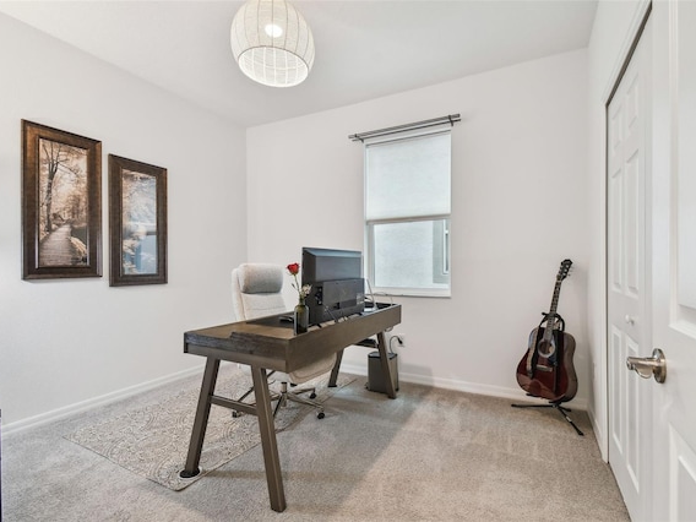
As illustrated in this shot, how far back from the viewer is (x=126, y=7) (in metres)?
2.22

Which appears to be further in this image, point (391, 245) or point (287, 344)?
point (391, 245)

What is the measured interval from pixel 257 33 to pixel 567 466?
287 centimetres

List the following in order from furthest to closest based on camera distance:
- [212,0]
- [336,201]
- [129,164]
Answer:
[336,201], [129,164], [212,0]

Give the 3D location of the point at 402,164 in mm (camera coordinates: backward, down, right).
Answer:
(-3313, -943, 536)

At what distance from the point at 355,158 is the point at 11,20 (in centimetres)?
269

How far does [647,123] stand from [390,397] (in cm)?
241

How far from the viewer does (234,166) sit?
13.3ft

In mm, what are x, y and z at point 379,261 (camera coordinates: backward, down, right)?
(-3454, 5, 320)

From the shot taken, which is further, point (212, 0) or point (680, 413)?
point (212, 0)

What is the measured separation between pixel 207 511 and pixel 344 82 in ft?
10.5

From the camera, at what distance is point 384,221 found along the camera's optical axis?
3392mm

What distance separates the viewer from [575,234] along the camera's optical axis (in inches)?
102

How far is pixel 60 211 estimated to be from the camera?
256 centimetres

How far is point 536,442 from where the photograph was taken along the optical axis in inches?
82.7

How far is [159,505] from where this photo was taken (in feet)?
5.30

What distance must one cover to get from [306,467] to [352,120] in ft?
10.1

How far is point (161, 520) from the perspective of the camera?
1.53 m

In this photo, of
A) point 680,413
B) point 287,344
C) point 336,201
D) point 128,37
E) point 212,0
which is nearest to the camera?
point 680,413

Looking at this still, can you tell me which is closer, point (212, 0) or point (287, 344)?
point (287, 344)

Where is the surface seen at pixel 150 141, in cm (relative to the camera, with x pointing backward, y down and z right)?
(-318, -111, -184)

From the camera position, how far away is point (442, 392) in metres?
2.95

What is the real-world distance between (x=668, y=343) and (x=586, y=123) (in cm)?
248
